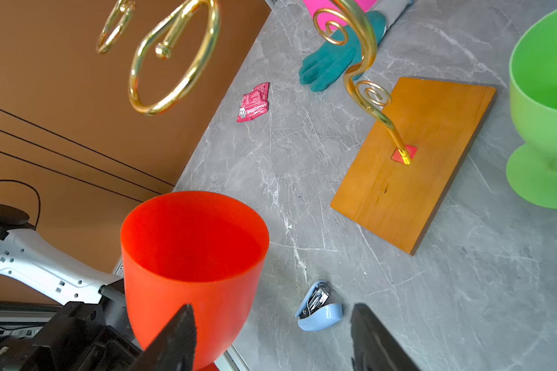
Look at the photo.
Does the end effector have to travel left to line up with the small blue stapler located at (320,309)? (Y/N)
N

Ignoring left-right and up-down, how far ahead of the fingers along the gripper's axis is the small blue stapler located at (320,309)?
about 0.155 m

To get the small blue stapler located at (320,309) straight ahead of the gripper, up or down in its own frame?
down

